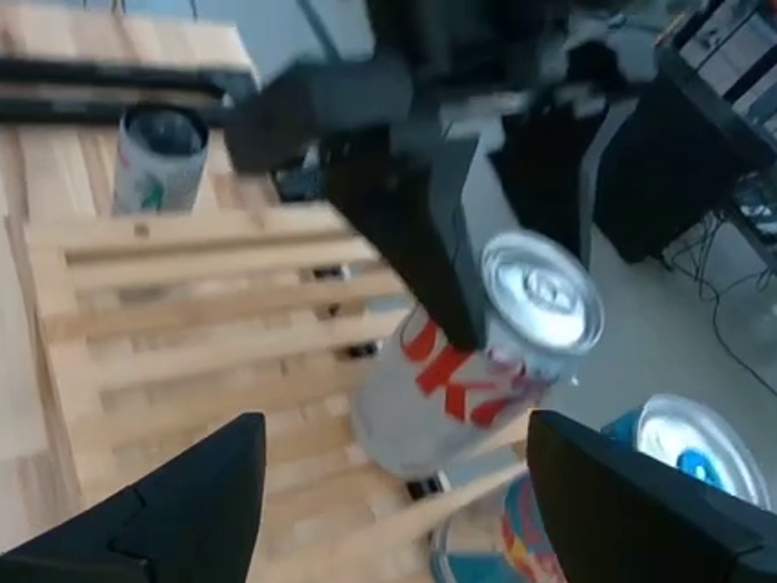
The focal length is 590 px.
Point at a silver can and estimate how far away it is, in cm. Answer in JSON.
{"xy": [161, 128], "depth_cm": 38.6}
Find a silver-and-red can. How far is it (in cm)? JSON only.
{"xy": [444, 394], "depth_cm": 22.6}
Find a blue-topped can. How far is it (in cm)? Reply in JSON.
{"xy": [670, 429], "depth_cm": 19.1}
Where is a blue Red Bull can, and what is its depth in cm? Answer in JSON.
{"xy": [495, 567], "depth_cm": 23.7}
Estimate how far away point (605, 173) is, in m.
2.25
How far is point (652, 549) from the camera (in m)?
0.07
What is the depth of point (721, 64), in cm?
309.0
